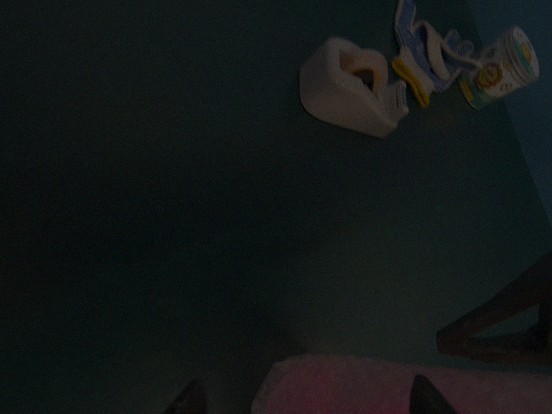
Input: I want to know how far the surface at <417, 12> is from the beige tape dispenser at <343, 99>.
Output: Around 27.3 cm.
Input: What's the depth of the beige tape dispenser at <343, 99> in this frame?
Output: Around 26.8 cm.
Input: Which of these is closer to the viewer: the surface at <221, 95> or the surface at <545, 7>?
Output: The surface at <221, 95>.
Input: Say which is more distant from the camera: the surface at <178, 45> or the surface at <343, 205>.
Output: The surface at <343, 205>.
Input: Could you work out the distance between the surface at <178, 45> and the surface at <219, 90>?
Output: Around 4.4 cm.
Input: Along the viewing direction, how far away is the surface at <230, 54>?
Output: Around 26.5 cm.
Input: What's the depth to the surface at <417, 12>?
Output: Around 41.3 cm.
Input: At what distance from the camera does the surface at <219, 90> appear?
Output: Around 25.4 cm.
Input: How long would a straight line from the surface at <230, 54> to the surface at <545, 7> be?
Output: Around 57.4 cm.
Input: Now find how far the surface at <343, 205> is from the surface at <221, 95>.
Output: Around 14.4 cm.
